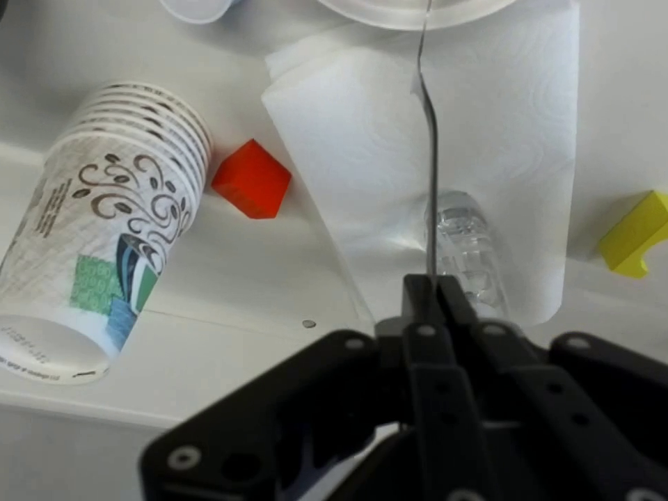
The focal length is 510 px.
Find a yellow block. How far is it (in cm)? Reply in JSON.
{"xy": [648, 232], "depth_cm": 36.7}
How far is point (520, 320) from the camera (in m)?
0.48
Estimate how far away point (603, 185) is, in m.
0.37
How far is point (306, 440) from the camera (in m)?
0.11
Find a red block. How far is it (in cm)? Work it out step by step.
Position in the image: (252, 180)
Opposite edges: (225, 158), (281, 204)
Size in pixels = sqrt((281 - 225)^2 + (204 - 158)^2) = 72 px
Actual size: about 5.0 cm
Distance from the camera = focal length * actual size / size in pixels = 510 * 5.0 / 72 = 35.4 cm
